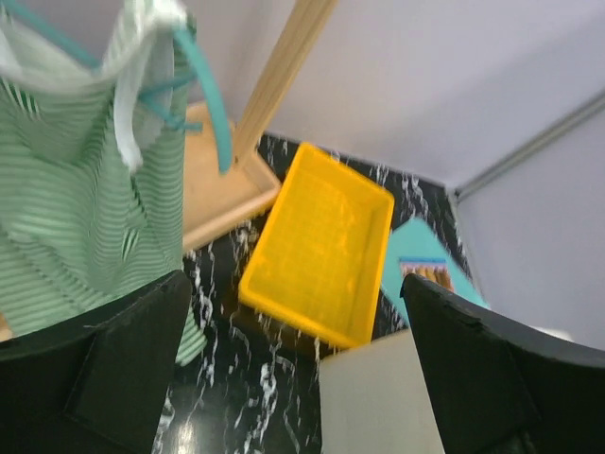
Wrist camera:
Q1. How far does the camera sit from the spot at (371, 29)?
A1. 0.630 meters

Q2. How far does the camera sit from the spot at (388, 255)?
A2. 0.827 meters

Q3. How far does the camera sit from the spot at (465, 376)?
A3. 0.095 meters

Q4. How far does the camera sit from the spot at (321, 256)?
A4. 0.742 meters

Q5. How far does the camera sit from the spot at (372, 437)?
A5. 0.475 meters

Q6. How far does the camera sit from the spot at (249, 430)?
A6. 0.539 meters

